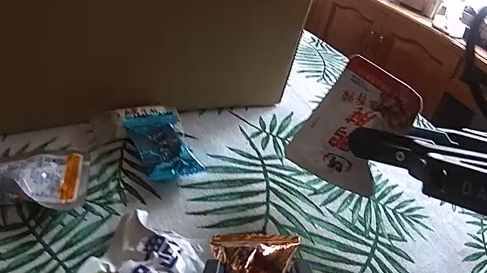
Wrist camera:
(1) Relative to the teal snack, is steering to the left a move toward or away from it?
Solution: Toward.
(2) Going by the picture, should the cardboard box located at [31, 34] be shifted right or left to make it more off-centre?
Solution: Left.
(3) Looking through the camera, which side of the small white packet located at [366, 95] does the teal snack not sit on, right or left?
Solution: Right.
